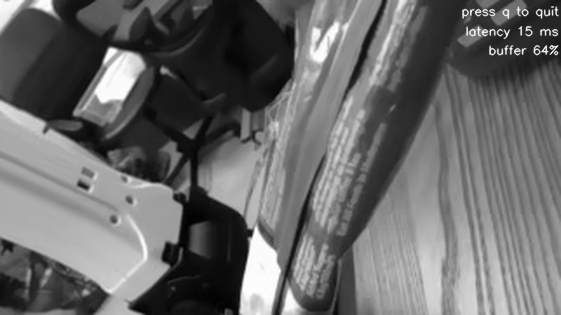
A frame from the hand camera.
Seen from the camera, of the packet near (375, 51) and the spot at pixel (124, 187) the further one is the spot at pixel (124, 187).
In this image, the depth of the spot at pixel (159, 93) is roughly 256 centimetres.
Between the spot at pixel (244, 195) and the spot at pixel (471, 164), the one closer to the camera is the spot at pixel (471, 164).
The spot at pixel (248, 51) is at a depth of 161 centimetres.
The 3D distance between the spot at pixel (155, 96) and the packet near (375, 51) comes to 257 centimetres.
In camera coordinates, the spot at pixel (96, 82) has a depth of 256 centimetres.
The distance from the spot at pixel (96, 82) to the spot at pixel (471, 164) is 235 centimetres.
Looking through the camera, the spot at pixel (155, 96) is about 256 centimetres away.
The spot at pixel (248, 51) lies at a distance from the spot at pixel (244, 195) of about 83 centimetres.
